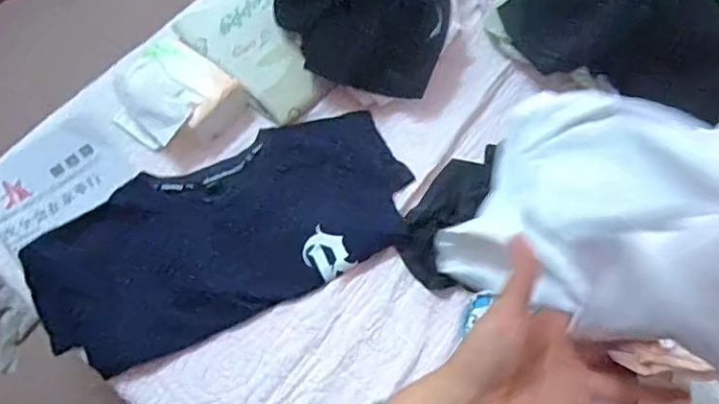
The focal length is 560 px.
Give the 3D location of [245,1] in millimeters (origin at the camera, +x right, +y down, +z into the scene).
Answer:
(-162, -293, 845)

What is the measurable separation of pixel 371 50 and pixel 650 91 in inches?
15.97

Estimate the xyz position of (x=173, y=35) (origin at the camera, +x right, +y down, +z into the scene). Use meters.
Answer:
(-0.259, -0.237, 0.841)

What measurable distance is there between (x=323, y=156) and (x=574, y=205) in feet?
1.495

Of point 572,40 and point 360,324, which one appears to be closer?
point 360,324

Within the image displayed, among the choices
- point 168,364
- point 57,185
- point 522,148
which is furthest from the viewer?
point 57,185

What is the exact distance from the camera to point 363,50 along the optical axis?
796mm

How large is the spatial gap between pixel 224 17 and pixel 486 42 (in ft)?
1.272

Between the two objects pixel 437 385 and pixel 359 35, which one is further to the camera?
pixel 359 35

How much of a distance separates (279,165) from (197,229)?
12.9 cm

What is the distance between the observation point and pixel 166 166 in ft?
2.536

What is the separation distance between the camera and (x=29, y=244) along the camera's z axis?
2.427 feet

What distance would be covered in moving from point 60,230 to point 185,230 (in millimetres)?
140

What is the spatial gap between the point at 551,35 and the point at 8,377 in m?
1.212

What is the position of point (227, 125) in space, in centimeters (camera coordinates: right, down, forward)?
(-17.7, -10.6, 80.4)

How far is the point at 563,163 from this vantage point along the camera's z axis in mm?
384

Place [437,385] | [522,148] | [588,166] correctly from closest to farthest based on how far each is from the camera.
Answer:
[437,385] → [588,166] → [522,148]

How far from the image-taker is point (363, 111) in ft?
2.610

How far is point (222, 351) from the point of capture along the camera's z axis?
70.0 centimetres

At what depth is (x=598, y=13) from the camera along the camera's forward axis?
753 millimetres

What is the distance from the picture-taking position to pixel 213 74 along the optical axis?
773mm

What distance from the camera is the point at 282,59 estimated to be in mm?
815
